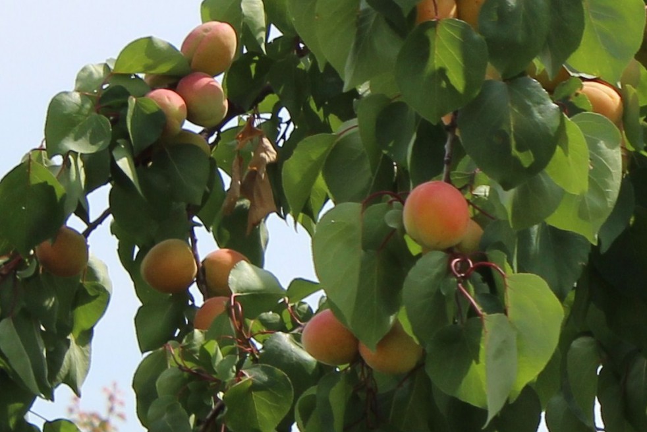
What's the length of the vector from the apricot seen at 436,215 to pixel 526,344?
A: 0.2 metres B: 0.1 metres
B
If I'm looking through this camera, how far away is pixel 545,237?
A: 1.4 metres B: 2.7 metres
A
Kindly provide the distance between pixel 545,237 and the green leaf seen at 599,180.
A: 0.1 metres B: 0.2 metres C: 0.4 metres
A
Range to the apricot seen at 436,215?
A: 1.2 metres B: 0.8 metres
A
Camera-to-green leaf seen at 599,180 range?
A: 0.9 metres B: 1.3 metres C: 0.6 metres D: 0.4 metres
B
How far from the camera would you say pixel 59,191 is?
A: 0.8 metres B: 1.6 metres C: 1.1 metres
B
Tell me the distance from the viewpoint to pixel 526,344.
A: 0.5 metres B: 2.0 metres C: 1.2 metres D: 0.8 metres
C
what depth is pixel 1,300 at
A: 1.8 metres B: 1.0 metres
A
